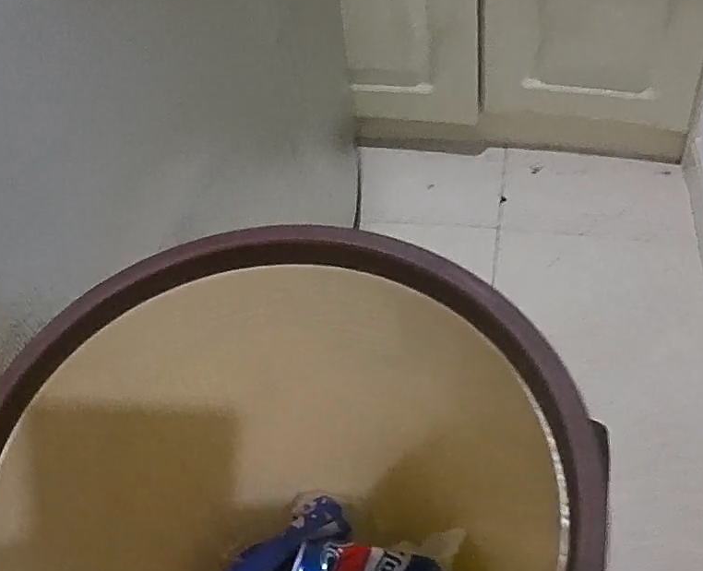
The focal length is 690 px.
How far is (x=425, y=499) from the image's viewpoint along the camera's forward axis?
38.7 centimetres

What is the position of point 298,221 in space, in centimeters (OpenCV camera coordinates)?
(-6.2, -7.5, 79.9)

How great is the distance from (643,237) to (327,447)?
2.440 ft

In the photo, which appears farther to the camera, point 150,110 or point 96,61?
point 150,110

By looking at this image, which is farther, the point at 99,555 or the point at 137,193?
the point at 137,193

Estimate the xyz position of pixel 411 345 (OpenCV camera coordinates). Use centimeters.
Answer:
(2.7, 2.6, 30.2)

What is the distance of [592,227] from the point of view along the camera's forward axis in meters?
0.99

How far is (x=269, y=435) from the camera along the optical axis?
0.38 metres

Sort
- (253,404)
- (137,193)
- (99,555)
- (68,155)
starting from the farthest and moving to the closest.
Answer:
(137,193) → (68,155) → (253,404) → (99,555)

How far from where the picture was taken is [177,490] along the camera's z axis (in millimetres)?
356

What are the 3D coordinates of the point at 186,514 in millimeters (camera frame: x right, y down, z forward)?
(-97, 126, 368)

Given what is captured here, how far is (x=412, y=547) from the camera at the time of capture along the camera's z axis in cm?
39.4

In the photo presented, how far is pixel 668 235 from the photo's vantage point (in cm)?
95.6

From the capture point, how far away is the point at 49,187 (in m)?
0.39

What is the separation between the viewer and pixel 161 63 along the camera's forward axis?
0.50 m

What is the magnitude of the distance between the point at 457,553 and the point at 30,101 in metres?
0.36

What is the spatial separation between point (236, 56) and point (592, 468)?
1.751 feet

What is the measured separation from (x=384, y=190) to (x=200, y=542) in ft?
2.57

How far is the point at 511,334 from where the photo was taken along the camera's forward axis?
24.5cm

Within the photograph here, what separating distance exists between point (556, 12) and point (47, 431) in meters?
0.90

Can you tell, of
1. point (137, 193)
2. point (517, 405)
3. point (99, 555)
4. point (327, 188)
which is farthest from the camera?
point (327, 188)

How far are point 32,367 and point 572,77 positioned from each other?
37.00 inches

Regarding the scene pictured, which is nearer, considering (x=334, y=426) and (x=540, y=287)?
(x=334, y=426)
